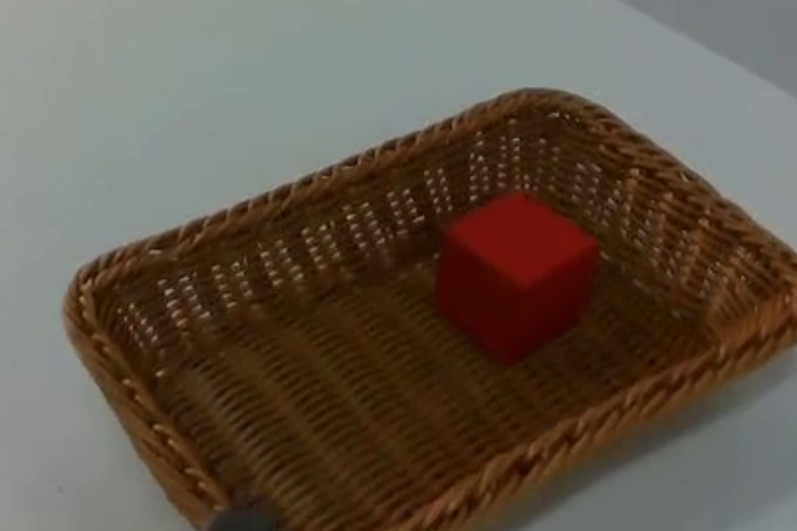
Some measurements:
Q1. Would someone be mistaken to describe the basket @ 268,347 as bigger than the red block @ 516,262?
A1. no

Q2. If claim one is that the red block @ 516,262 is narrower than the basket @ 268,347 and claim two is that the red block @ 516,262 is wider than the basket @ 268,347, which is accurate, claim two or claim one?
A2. claim one

